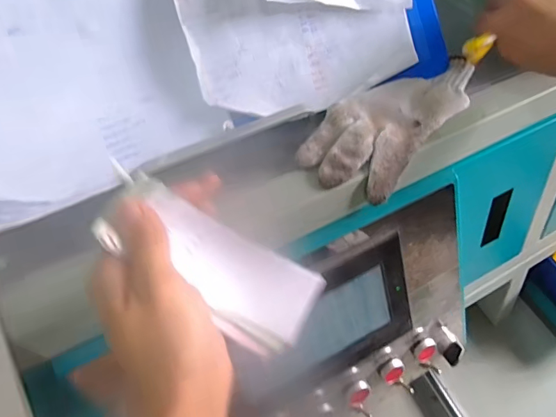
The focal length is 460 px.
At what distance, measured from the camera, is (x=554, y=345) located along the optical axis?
31.19 inches

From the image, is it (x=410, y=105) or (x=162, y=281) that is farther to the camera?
(x=410, y=105)

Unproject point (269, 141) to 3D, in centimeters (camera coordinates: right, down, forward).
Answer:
(-0.5, -6.3, 42.0)

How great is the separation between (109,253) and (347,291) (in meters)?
0.228

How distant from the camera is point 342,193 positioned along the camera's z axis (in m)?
0.384

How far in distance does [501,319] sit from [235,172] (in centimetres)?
66.9

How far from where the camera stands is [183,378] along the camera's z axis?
0.812 ft

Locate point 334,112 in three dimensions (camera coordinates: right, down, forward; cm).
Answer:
(5.3, -8.8, 41.0)

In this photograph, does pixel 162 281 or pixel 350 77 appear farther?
pixel 350 77

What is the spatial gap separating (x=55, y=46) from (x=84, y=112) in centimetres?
5.9

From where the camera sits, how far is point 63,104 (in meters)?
0.429

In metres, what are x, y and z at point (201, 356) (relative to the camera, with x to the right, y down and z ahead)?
(-0.034, 0.072, 0.253)

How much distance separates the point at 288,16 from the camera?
419 mm

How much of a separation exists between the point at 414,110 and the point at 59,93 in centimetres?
30.6

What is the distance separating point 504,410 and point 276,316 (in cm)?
62.0

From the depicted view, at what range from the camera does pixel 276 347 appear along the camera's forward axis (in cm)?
31.5

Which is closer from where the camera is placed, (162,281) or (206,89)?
(162,281)

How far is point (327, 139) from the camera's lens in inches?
15.63

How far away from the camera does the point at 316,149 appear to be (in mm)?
393

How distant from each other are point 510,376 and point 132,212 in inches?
29.04

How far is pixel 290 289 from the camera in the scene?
318 mm
